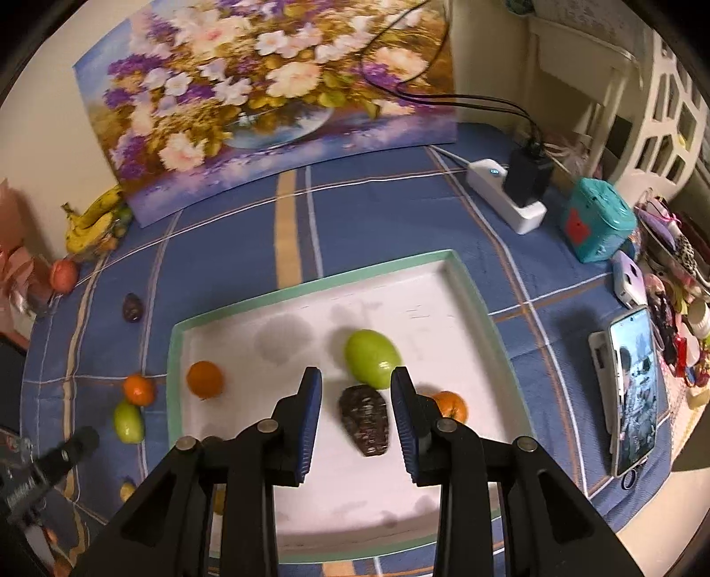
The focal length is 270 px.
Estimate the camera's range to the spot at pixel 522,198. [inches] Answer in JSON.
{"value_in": 9.6}

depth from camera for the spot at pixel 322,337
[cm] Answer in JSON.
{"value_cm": 23.8}

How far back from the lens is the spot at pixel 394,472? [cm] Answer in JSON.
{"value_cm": 17.7}

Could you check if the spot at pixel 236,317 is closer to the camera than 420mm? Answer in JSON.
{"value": true}

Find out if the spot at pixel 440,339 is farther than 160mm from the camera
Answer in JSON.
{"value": true}

